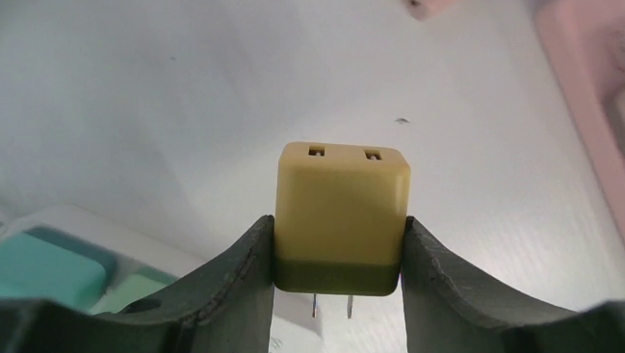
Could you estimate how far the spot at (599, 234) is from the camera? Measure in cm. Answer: 23.4 cm
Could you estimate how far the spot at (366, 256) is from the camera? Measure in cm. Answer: 12.5 cm
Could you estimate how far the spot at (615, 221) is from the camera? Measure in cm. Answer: 23.4 cm
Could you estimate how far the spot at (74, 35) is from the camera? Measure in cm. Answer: 21.6 cm
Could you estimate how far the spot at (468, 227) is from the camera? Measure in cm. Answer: 23.3 cm
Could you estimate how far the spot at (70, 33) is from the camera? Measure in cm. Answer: 21.6 cm
